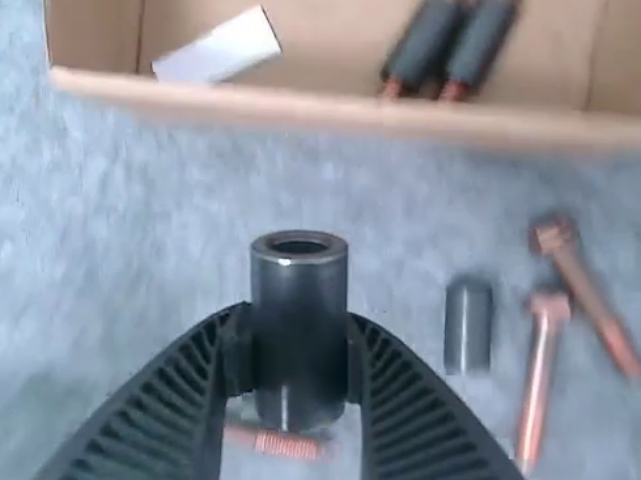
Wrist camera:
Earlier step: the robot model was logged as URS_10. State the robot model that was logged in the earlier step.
The robot model logged was URS_10.
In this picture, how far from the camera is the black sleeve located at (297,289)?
12cm
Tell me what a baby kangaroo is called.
A baby kangaroo is called a joey.
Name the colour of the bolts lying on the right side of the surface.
Reddish copper
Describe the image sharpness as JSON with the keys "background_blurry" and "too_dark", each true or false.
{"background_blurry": true, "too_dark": false}
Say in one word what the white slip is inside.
Box
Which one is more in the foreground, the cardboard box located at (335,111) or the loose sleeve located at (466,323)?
The cardboard box
